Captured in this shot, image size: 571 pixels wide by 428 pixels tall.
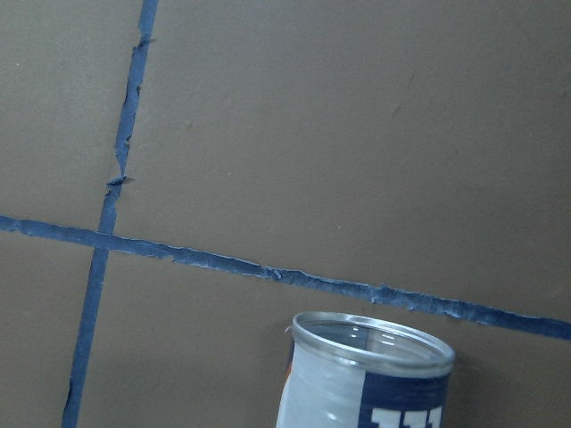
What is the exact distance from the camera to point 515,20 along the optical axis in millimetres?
237

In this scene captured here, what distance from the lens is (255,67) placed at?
0.256 m

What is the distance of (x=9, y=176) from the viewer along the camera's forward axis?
0.273m

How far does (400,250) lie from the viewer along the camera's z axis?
0.238 m

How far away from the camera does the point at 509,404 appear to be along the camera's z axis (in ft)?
0.737

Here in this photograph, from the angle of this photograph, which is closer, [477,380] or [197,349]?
[477,380]

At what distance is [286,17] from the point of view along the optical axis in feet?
0.837

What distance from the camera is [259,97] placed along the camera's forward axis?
25.4cm

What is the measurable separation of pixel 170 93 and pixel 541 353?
26.3 cm

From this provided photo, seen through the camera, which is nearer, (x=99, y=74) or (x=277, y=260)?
(x=277, y=260)

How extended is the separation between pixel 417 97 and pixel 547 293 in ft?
0.429

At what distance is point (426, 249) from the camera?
236 millimetres

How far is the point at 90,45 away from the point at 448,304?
10.83 inches

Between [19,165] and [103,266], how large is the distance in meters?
0.090

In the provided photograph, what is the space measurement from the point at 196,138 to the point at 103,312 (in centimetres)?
12.3

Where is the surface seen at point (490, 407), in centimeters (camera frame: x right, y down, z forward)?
(11.2, 10.5, 22.6)

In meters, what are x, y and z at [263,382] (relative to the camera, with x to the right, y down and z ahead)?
(-0.013, 0.097, 0.244)

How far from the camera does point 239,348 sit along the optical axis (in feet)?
0.809

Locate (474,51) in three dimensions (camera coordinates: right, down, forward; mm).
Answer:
(109, -95, 239)

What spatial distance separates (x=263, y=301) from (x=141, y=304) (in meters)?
0.077
